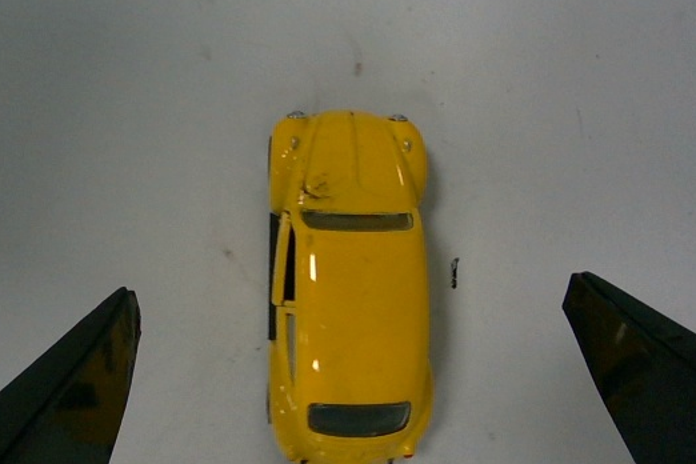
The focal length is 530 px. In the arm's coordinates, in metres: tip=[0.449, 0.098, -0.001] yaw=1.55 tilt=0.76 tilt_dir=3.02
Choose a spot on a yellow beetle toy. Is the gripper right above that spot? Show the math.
Yellow beetle toy: at (352, 300)
Spot straight below the gripper: (303, 293)
Gap right in the image ≈ 0.012 m
Gap up in the image ≈ -0.002 m
Image right, in the arm's axes = (cos(yaw), sin(yaw)) = (cos(1.55), sin(1.55)) = (0.021, 1.000)
Image up, in the arm's axes = (-sin(yaw), cos(yaw)) = (-1.000, 0.021)
Move = gap right × image right + gap up × image up = 0.012 × (0.021, 1.000) + (-0.002) × (-1.000, 0.021) = (0.002, 0.012) m
New position = tip + move = (0.449, 0.098) + (0.002, 0.012) = (0.451, 0.110) m
Length of the move = √(0.002² + 0.012²) = 0.012 m
Lined up (within 0.02 m)? 0.012 < 0.02, so yes
